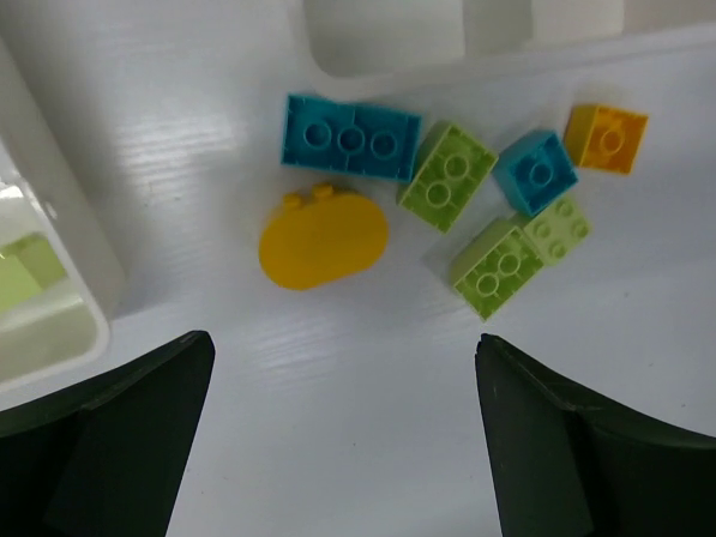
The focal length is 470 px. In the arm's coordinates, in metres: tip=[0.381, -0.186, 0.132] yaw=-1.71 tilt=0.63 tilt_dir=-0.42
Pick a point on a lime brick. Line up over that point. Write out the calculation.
Lime brick: at (5, 282)
Going straight down, the gripper lands at: (309, 277)
Error right in the picture ≈ -0.132 m
Error up in the picture ≈ 0.006 m
Picture right, in the arm's axes = (cos(yaw), sin(yaw)) = (cos(-1.71), sin(-1.71)) = (-0.139, -0.990)
Picture up, in the arm's axes = (-sin(yaw), cos(yaw)) = (0.990, -0.139)
Move = error right × picture right + error up × picture up = -0.132 × (-0.139, -0.990) + 0.006 × (0.990, -0.139) = (0.024, 0.130) m
New position = tip + move = (0.381, -0.186) + (0.024, 0.130) = (0.405, -0.056) m
Distance to move = √(0.024² + 0.130²) = 0.132 m
Lined up already (within 0.02 m)? 0.132 ≥ 0.02, so no
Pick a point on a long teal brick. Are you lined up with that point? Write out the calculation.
Long teal brick: at (353, 134)
Going straight down, the gripper lands at: (309, 277)
Error right in the picture ≈ 0.023 m
Error up in the picture ≈ 0.067 m
Picture right, in the arm's axes = (cos(yaw), sin(yaw)) = (cos(-1.71), sin(-1.71)) = (-0.139, -0.990)
Picture up, in the arm's axes = (-sin(yaw), cos(yaw)) = (0.990, -0.139)
Move = error right × picture right + error up × picture up = 0.023 × (-0.139, -0.990) + 0.067 × (0.990, -0.139) = (0.063, -0.032) m
New position = tip + move = (0.381, -0.186) + (0.063, -0.032) = (0.444, -0.218) m
Distance to move = √(0.063² + (-0.032)²) = 0.071 m
Lined up (within 0.02 m)? 0.071 ≥ 0.02, so no
